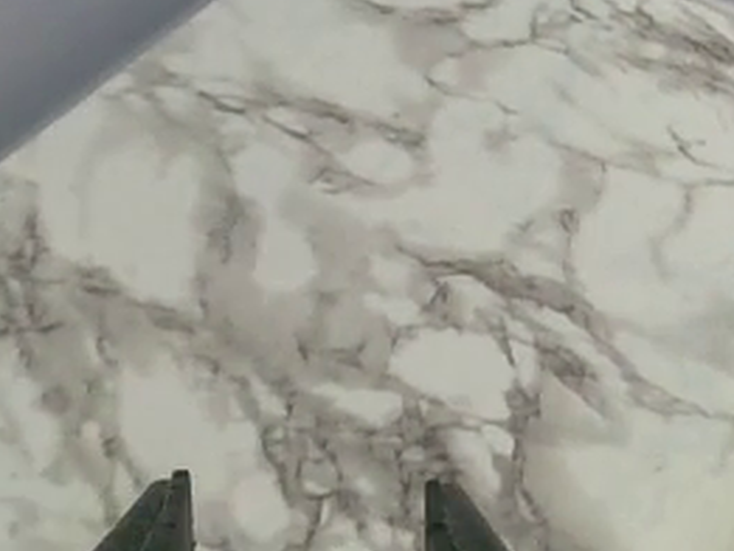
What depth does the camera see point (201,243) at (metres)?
0.537m
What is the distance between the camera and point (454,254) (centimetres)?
51.6cm
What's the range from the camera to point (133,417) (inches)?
19.1in
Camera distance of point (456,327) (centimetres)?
49.3cm
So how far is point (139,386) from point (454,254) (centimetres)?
15.6cm
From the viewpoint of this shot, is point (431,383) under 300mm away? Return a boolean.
false
